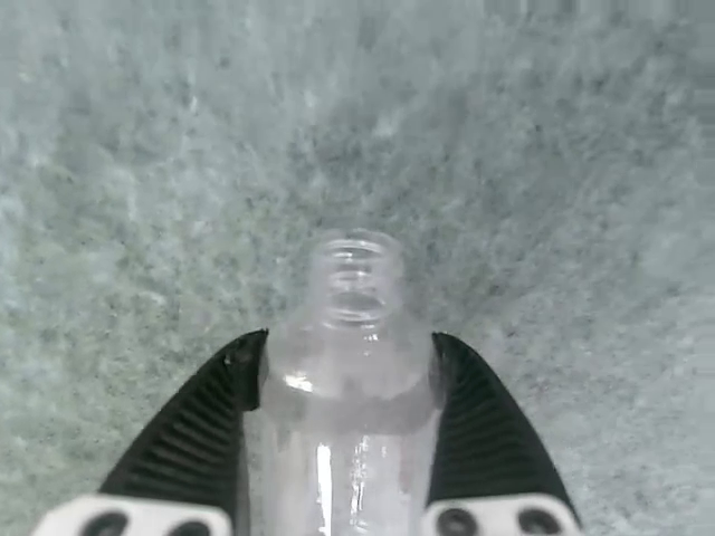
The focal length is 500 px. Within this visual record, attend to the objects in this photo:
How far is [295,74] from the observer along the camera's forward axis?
0.11m

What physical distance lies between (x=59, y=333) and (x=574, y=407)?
0.15 m

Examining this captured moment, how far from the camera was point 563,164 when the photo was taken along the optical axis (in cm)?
12.0

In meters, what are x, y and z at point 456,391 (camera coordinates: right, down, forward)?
(0.019, 0.026, 0.107)

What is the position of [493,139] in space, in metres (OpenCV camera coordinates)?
(0.030, -0.030, 0.118)

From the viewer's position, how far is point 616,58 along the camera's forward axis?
0.363 feet

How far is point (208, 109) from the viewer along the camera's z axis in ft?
0.38

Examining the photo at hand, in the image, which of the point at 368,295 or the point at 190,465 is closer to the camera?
the point at 190,465

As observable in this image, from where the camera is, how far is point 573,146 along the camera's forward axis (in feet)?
0.39

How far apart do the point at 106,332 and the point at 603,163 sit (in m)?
0.14

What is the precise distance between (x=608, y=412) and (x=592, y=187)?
70 millimetres

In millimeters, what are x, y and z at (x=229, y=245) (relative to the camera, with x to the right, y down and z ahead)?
(-35, -6, 128)

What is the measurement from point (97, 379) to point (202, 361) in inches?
1.25

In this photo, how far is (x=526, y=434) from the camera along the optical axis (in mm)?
93

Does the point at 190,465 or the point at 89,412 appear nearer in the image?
the point at 190,465

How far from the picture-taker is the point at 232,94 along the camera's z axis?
0.11 meters

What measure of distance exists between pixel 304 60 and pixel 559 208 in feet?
0.23

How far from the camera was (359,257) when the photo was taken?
12.5cm

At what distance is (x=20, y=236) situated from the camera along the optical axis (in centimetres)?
12.8

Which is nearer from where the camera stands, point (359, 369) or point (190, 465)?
point (190, 465)

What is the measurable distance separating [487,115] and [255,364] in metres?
0.08
